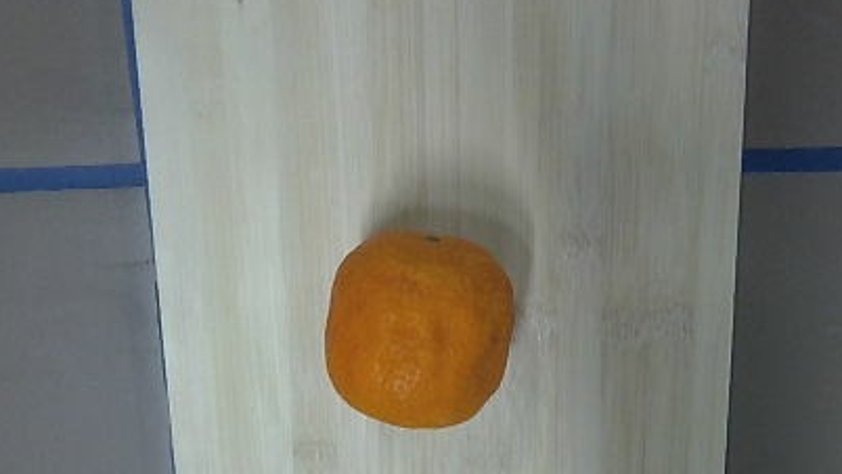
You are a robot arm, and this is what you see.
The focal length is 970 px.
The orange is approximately 0.070 m in width.
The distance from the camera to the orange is 0.343 m.
